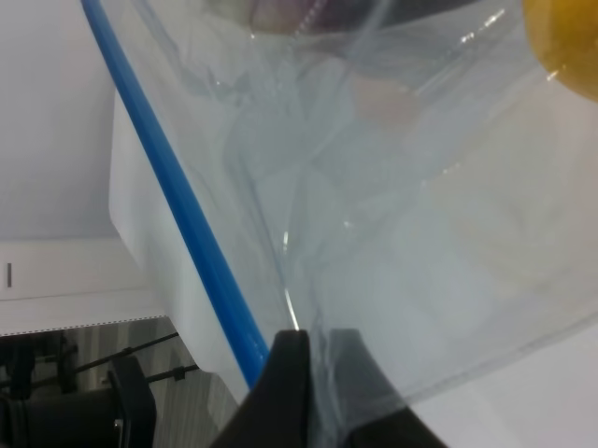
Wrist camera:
Q1. Is the point at (362, 309) in excess of 20 cm from the lens?
A1. yep

Q2. Distance, the point at (362, 309) to the point at (121, 276), in centimetres?
A2. 114.4

Q3. Distance of the point at (44, 18) from the lens, in centimetres?
A3. 70.5

Q4. Let me know the depth of the point at (383, 199). [centimetres]
A4. 30.0

Q5. The point at (121, 276) vs the point at (423, 104), which is nearer the lens?
A5. point at (423, 104)

Q6. How far apart are the point at (423, 104) and the point at (44, 18) in real space, point to point, in centimetres?
A6. 59.5

